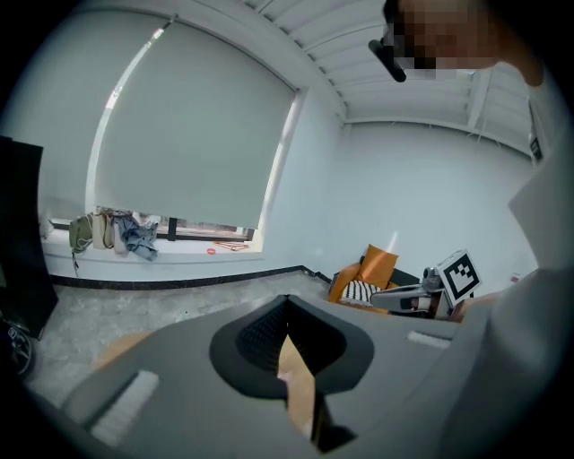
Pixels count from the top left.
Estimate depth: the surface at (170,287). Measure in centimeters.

94.8 centimeters

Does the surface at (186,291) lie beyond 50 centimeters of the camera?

Yes

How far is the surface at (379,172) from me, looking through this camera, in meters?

1.620 meters

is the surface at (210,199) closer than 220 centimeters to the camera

Yes

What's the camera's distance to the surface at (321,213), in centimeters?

216.4 centimeters

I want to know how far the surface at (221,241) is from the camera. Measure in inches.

57.8 inches

